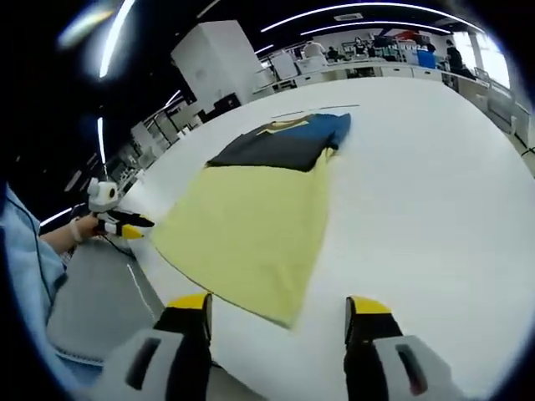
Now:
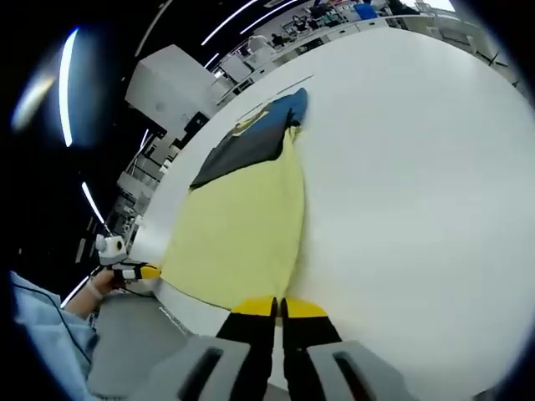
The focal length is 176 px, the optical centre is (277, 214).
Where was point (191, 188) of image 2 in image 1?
[208, 164]
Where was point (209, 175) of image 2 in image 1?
[231, 160]
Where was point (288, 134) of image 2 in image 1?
[325, 153]
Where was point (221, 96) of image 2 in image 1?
[260, 86]
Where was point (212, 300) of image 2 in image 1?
[201, 282]
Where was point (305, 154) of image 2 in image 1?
[335, 178]
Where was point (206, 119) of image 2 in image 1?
[239, 103]
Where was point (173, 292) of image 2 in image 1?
[156, 257]
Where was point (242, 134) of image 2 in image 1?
[276, 133]
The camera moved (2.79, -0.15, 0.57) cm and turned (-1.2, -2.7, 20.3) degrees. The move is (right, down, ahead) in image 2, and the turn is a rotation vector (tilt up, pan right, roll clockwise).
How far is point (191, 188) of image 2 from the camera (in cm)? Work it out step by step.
Same point in image 1: (208, 164)
Lens distortion: too large to triangulate
Depth by eye: about 42.6 cm
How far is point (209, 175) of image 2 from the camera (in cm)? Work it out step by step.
Same point in image 1: (231, 160)
Lens distortion: small
With the camera's turn undone = (231, 160) rotated by (1.2, 2.7, -20.3) degrees = (223, 175)
Parallax in x = 223 - 209 = 14 px
Pixels from centre = 223 - 277 = -54 px
Depth = (focal length * move right - pixels from centre * move ahead) / parallax = (176 * 2.79 - (-54) * 0.57) / 14 = (491.04 - (-30.78)) / 14 = 521.82 / 14 = 37.3 cm
